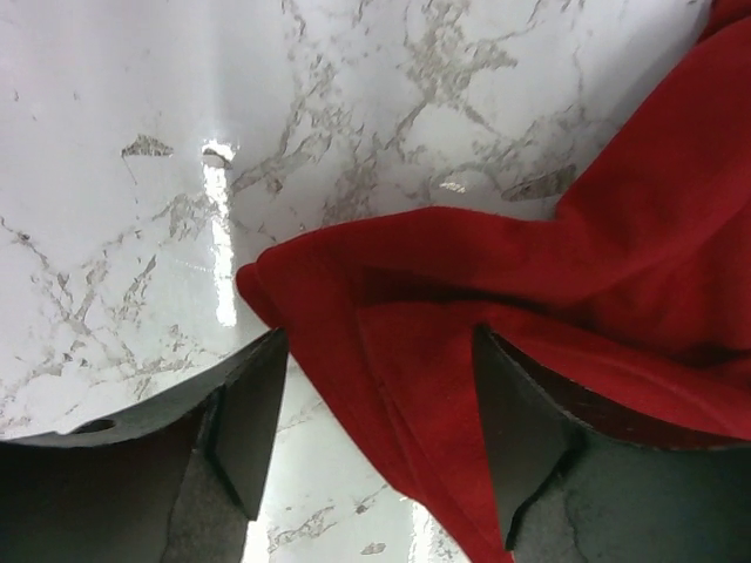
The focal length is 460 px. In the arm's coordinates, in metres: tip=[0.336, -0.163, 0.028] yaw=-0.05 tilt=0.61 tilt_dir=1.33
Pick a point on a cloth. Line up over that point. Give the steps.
Cloth: pixel (624, 292)
Where the gripper would land: (376, 340)
Gap right in the picture ≈ 0.089 m
Gap up in the picture ≈ 0.011 m
Picture right, in the arm's axes = (cos(yaw), sin(yaw)) = (cos(-0.05), sin(-0.05)) = (0.999, -0.050)
Picture up, in the arm's axes = (-sin(yaw), cos(yaw)) = (0.050, 0.999)
Move = gap right · picture right + gap up · picture up = 0.089 · (0.999, -0.050) + 0.011 · (0.050, 0.999) = (0.089, 0.007) m
Goal = tip + move = (0.336, -0.163) + (0.089, 0.007) = (0.425, -0.156) m
Length of the move = √(0.089² + 0.007²) = 0.089 m
Already lined up (within 0.02 m)? 0.089 ≥ 0.02, so no
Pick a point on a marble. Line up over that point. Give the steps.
Marble: pixel (181, 135)
Where the gripper would land: (376, 340)
Gap right in the picture ≈ -0.057 m
Gap up in the picture ≈ 0.064 m
Picture right, in the arm's axes = (cos(yaw), sin(yaw)) = (cos(-0.05), sin(-0.05)) = (0.999, -0.050)
Picture up, in the arm's axes = (-sin(yaw), cos(yaw)) = (0.050, 0.999)
Move = gap right · picture right + gap up · picture up = -0.057 · (0.999, -0.050) + 0.064 · (0.050, 0.999) = (-0.054, 0.067) m
Goal = tip + move = (0.336, -0.163) + (-0.054, 0.067) = (0.282, -0.096) m
Length of the move = √((-0.054)² + 0.067²) = 0.086 m
Already lined up (within 0.02 m)? 0.086 ≥ 0.02, so no
